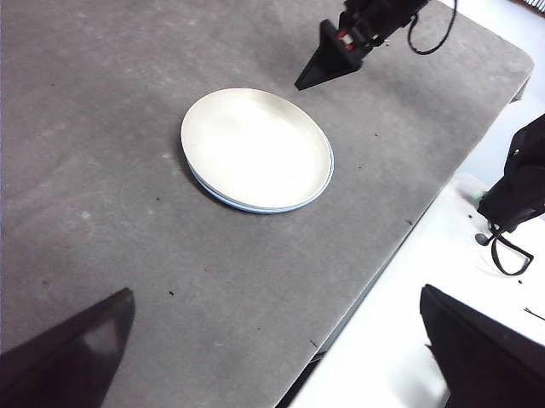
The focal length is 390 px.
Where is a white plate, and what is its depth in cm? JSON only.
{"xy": [256, 150], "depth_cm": 53.4}
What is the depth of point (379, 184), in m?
0.558
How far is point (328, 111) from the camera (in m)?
0.626
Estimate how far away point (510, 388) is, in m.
0.080
